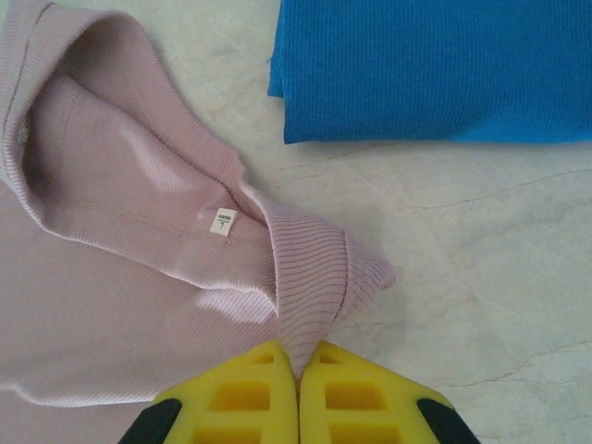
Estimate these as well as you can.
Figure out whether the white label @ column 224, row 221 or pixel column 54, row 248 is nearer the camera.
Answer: white label @ column 224, row 221
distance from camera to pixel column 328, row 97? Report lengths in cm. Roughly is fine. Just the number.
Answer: 15
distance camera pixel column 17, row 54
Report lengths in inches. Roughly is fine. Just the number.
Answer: 7
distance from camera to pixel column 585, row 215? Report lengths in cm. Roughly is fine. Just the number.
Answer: 16
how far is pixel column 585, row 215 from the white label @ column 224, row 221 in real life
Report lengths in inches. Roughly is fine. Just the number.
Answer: 6
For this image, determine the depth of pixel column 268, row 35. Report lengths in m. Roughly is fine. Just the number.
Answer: 0.19
